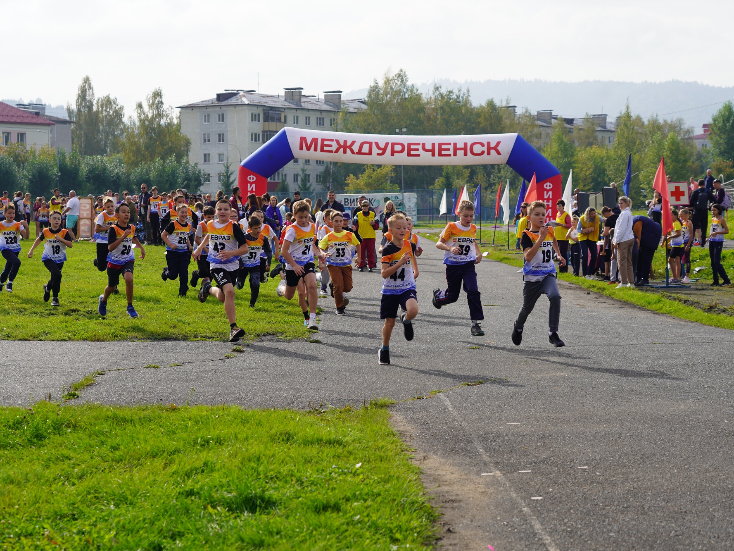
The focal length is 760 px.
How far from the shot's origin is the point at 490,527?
13.9 ft

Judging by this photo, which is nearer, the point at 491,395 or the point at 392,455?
the point at 392,455

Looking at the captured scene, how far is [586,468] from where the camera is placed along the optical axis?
5.10 metres

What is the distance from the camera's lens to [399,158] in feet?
70.1

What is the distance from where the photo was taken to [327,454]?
5.31 metres

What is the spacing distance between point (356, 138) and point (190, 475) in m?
17.1

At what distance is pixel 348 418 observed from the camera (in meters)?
6.41

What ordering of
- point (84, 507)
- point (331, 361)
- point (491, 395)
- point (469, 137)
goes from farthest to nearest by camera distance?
point (469, 137), point (331, 361), point (491, 395), point (84, 507)

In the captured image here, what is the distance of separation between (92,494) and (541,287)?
6569 millimetres

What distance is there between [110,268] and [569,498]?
9.60m

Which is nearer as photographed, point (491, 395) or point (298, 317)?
point (491, 395)

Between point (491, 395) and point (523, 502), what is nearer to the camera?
point (523, 502)

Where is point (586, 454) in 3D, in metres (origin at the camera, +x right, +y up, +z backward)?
(1.55, -1.27, -5.38)

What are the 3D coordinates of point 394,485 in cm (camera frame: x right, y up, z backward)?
(17, -130, -475)

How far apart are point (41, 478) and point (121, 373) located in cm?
327

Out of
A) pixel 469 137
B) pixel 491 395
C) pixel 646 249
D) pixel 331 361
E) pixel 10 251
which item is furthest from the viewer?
pixel 469 137

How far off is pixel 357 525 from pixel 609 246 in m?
15.8

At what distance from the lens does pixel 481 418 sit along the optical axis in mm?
6400

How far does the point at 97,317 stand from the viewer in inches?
486

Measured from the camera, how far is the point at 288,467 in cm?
500

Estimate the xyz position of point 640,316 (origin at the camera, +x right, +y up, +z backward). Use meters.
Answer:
(4.81, -0.71, -13.39)

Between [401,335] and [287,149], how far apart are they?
36.4 ft

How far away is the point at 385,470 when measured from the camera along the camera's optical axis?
5.04 metres
